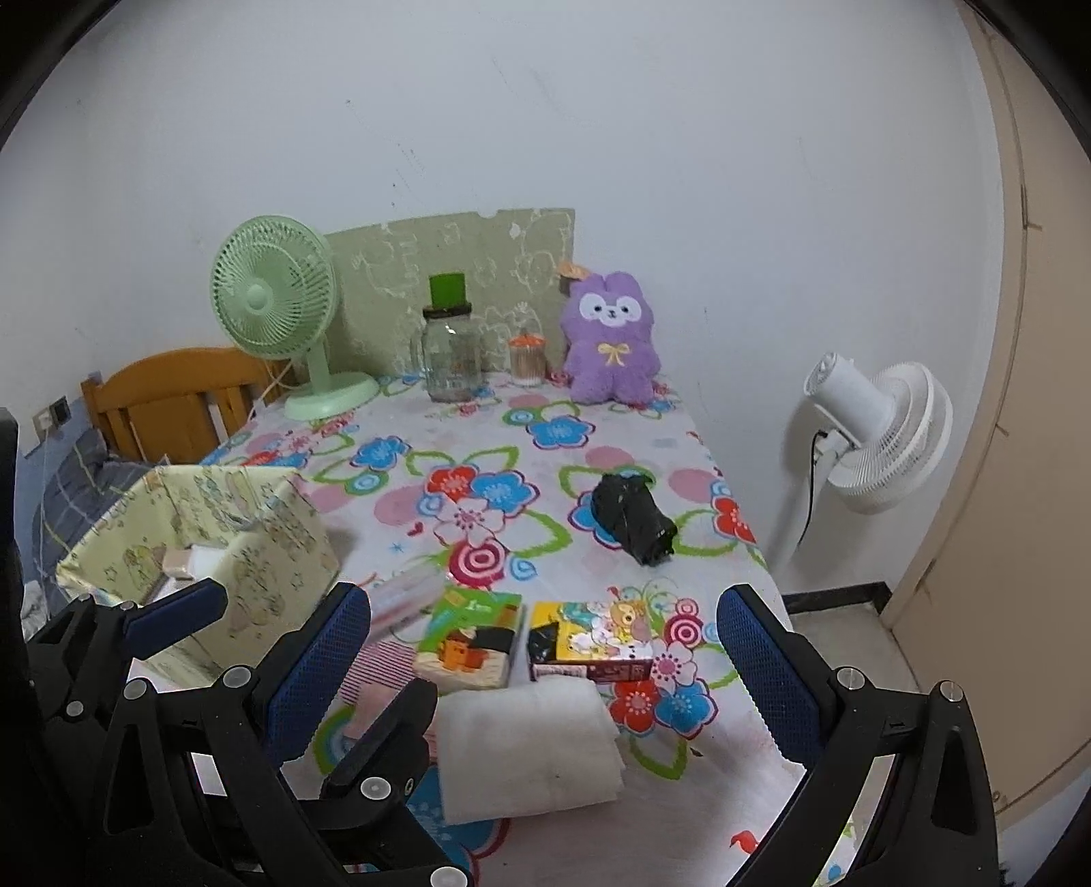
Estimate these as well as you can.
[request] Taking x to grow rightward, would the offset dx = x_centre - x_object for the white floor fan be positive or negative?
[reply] Negative
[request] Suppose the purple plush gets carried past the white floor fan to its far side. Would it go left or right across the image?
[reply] Right
